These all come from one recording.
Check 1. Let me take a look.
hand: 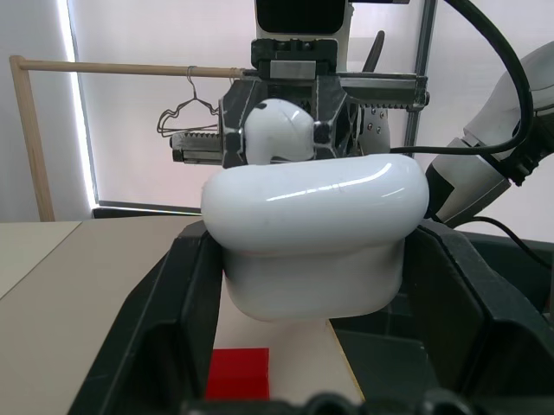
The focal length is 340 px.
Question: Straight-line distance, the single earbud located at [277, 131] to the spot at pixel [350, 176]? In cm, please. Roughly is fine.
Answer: 3 centimetres.

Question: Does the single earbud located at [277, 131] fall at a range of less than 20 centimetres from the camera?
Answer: Yes.

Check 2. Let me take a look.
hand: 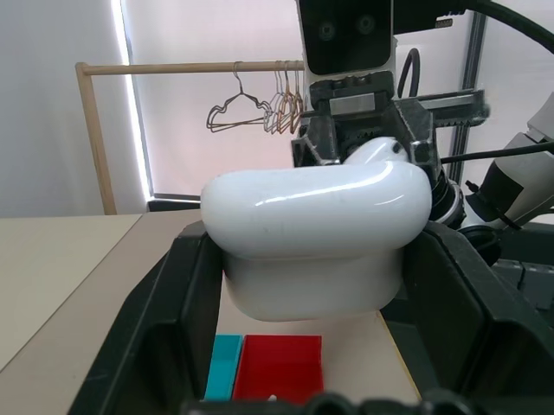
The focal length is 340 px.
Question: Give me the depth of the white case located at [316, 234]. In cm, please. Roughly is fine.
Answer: 7 centimetres.

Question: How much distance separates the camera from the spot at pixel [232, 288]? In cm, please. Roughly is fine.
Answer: 10 centimetres.

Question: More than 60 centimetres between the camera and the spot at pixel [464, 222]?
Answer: No.

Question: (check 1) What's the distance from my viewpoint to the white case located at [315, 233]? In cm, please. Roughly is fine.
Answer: 8 centimetres.

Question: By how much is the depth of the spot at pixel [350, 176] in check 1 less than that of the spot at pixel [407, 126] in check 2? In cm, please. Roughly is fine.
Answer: 3 centimetres.

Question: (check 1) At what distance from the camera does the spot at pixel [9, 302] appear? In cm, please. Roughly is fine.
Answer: 40 centimetres.

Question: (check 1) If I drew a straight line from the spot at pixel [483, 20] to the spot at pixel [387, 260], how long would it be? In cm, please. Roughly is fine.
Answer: 13 centimetres.

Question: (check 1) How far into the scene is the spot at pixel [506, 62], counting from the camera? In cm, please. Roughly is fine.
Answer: 17 centimetres.

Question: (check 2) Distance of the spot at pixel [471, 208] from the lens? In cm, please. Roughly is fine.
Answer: 33 centimetres.

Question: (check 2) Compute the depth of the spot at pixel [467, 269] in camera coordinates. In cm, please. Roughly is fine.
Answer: 7 centimetres.

